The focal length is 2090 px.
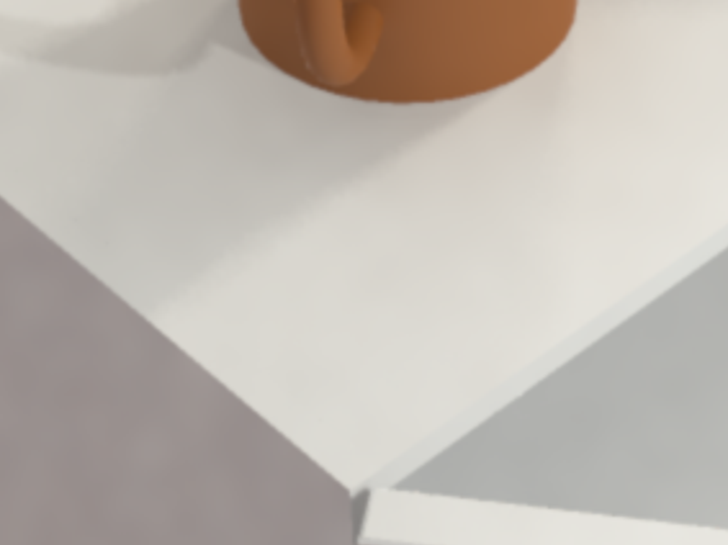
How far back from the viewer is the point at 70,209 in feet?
1.543

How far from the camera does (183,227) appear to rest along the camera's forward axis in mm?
465

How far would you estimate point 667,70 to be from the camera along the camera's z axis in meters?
0.500

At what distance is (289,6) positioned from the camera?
1.597 ft

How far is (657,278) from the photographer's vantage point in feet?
1.476
